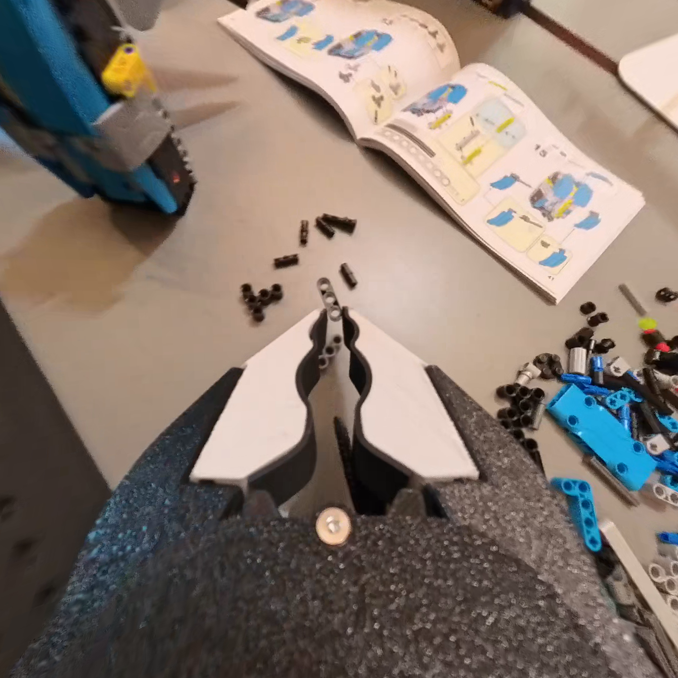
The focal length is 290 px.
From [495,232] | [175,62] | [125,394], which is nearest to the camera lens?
[125,394]

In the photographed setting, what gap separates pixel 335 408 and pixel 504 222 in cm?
17.6

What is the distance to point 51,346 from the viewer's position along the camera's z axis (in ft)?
0.54

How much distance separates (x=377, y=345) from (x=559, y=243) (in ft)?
0.61

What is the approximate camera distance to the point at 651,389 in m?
0.17

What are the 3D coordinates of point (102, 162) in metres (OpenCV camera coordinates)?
(-0.118, -0.087, 0.143)

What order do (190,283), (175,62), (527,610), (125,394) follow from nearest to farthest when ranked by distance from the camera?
(527,610), (125,394), (190,283), (175,62)

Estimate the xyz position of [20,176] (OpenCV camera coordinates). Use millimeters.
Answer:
(-217, -111, 197)

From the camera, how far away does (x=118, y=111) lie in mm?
127

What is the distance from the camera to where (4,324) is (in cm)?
15.9

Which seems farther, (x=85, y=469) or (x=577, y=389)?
(x=577, y=389)

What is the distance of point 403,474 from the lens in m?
0.06

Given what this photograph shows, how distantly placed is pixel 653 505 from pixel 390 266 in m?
0.20

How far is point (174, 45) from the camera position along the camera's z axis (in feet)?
0.81

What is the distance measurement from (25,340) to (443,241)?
264 millimetres

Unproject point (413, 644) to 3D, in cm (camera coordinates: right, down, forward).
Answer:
(1.0, 4.1, 3.9)

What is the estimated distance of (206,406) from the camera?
8.0 centimetres

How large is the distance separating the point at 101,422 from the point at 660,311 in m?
0.35

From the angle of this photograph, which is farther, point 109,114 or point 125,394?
point 125,394

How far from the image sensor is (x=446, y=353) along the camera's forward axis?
0.18 metres

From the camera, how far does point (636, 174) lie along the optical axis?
9.19 inches

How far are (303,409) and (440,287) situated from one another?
147 mm

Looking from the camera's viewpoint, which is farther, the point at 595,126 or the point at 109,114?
the point at 595,126
